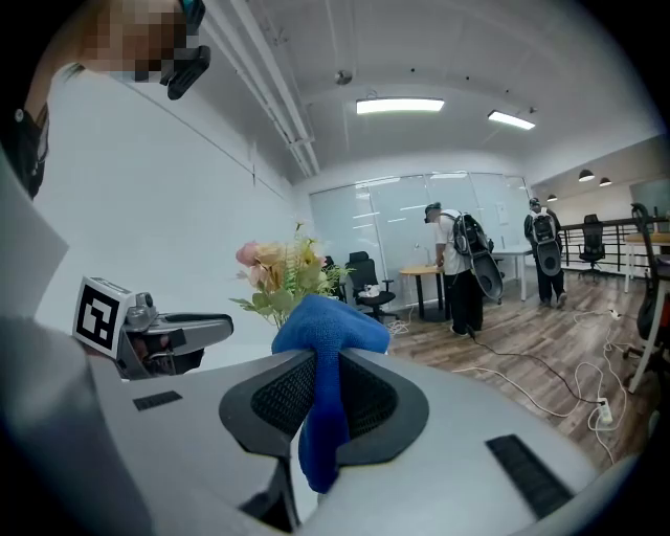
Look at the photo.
estimated depth of the surface at (305,181): 8.9 ft
estimated depth of the surface at (229,372): 0.2 ft
estimated depth of the surface at (407,171): 8.2 ft
estimated depth of the surface at (324,218): 9.0 ft
estimated depth of the surface at (442,201): 8.0 ft
